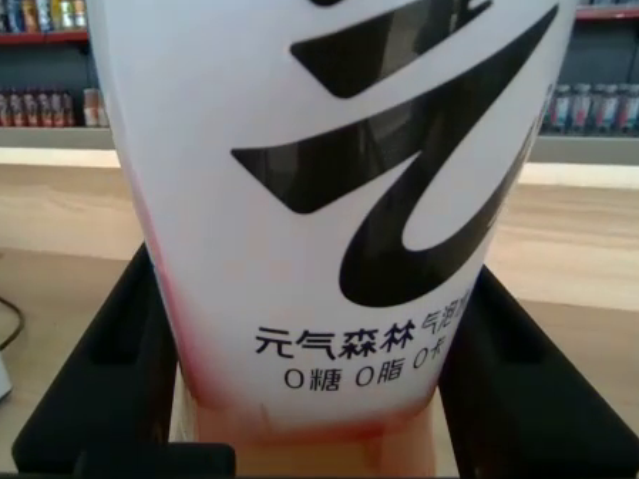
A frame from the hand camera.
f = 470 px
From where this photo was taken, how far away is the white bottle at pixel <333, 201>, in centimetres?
5.7
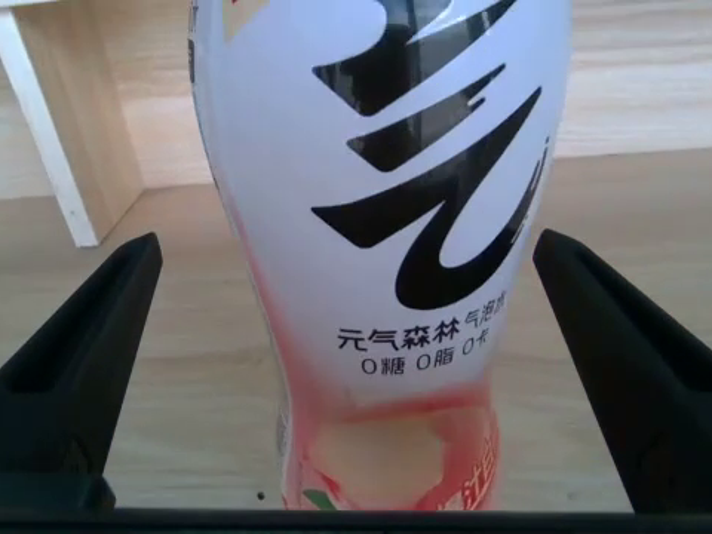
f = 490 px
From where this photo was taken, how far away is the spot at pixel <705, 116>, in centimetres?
38.5
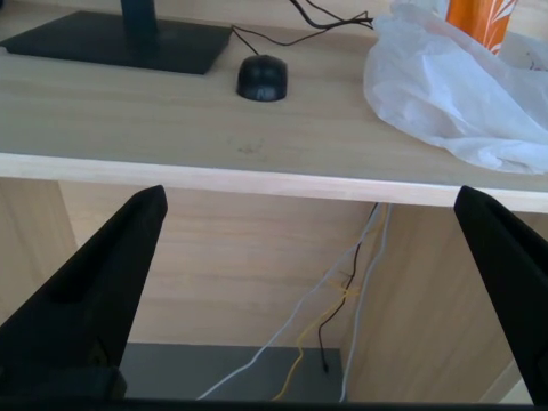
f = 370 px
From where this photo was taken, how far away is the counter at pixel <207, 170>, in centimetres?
24.4
